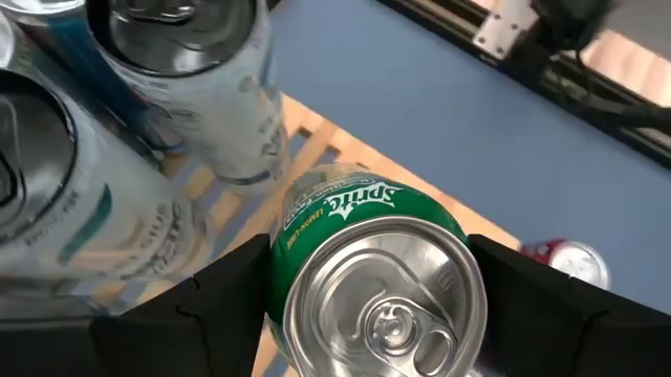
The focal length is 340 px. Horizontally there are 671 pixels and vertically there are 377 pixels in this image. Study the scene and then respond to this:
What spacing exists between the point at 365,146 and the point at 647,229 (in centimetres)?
43.0

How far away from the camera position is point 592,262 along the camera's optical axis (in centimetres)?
30.6

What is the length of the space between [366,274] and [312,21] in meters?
0.501

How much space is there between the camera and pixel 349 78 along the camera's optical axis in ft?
1.579

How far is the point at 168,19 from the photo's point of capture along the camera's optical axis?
10.3 cm

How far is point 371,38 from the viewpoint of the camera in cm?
50.7

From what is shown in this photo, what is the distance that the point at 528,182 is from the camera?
0.458 metres

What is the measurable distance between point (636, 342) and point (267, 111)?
13.7 cm

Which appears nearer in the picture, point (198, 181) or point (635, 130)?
point (198, 181)

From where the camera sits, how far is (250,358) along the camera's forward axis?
0.281ft

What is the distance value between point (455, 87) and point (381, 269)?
0.468 m

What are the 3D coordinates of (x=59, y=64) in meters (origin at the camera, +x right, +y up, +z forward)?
(-0.123, 0.056, 0.148)

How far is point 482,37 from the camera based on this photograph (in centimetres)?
49.7

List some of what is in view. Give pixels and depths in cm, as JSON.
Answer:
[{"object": "green Sprite can", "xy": [366, 283], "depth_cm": 9.1}]

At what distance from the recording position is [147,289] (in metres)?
0.239

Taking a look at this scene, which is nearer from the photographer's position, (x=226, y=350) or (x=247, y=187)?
(x=226, y=350)

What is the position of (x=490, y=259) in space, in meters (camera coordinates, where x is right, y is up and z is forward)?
(0.041, -0.018, 0.091)

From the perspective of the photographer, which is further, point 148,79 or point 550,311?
point 148,79
